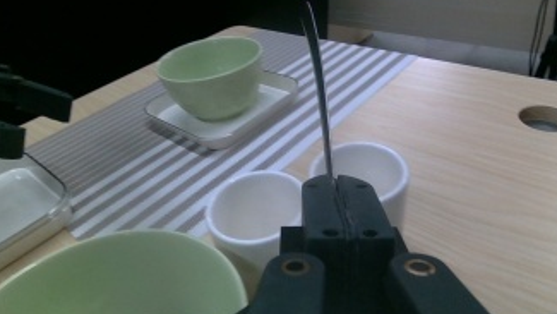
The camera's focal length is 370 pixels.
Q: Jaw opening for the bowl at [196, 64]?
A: Around 0.103 m across.
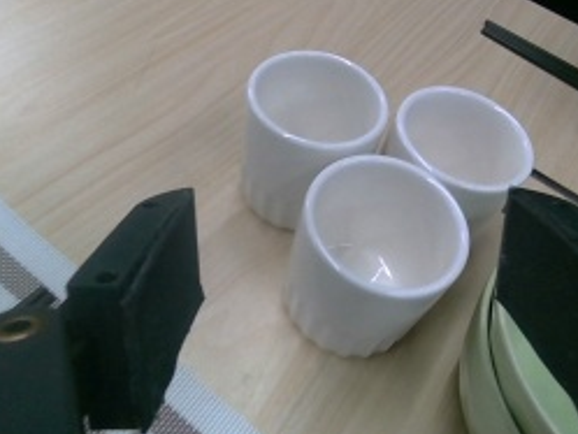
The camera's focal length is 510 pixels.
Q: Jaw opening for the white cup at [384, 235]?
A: Around 0.059 m across.
